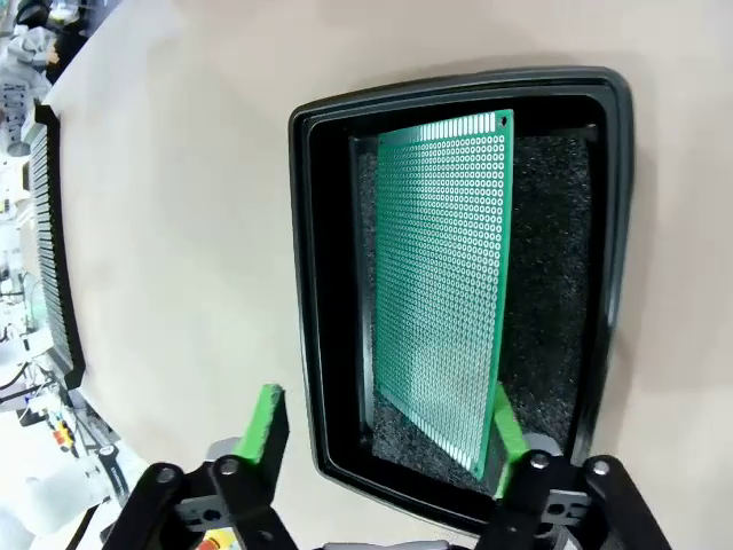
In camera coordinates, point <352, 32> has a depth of 17.4 cm.
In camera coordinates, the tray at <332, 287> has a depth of 19.3 cm.
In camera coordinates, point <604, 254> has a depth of 11.3 cm.
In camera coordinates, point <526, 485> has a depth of 8.6 cm.
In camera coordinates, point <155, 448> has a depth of 44.9 cm.
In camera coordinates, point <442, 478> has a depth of 18.3 cm.
